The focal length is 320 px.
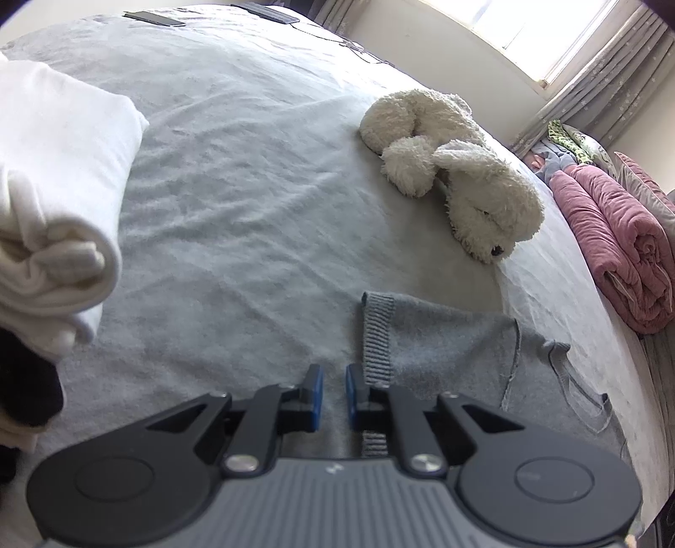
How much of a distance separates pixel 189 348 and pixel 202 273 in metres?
0.047

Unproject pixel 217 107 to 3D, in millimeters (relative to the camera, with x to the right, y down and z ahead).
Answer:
(-125, -206, 281)

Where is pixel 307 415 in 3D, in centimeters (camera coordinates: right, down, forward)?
(-0.9, 4.0, 10.3)

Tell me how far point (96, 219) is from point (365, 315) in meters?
0.165

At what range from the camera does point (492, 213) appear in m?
0.312

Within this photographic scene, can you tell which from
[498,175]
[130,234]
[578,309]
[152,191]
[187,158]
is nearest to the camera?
[130,234]

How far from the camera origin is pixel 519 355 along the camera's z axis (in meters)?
0.268

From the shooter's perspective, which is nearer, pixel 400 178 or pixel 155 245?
pixel 155 245

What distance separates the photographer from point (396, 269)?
0.259 metres

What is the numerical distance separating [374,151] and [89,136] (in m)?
0.339

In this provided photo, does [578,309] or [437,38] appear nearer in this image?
[578,309]

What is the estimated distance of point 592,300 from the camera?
0.580 metres

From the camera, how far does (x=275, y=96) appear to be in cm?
35.7

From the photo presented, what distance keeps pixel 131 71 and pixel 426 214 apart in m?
0.420

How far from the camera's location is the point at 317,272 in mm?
214

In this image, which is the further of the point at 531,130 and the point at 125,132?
the point at 531,130

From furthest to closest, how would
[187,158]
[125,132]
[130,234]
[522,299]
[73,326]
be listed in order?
[522,299] > [187,158] > [130,234] > [125,132] > [73,326]

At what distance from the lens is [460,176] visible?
319mm

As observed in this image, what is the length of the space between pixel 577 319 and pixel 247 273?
0.567m

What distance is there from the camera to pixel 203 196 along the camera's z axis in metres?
0.203

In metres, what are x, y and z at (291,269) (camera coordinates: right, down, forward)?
(-0.027, -0.018, 0.204)

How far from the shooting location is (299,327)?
0.604 ft

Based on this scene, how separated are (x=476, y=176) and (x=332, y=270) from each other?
0.202 m
